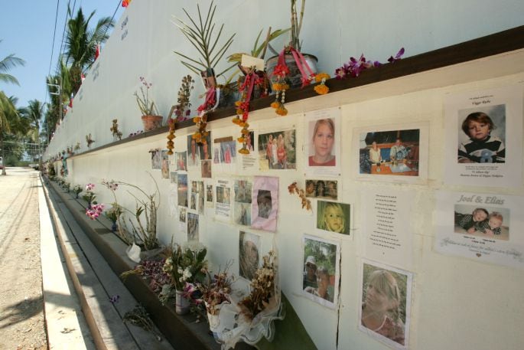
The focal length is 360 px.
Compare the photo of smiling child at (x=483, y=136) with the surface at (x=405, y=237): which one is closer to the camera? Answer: photo of smiling child at (x=483, y=136)
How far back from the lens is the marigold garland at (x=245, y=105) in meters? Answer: 1.64
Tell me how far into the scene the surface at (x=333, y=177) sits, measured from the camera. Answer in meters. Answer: 1.52
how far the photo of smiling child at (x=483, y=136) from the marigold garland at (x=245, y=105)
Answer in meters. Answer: 0.95
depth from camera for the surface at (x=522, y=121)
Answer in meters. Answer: 1.04
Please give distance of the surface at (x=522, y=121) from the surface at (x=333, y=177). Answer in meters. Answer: 0.68
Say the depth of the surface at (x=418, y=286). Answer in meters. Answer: 1.27
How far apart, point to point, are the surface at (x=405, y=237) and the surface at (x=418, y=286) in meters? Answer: 0.17
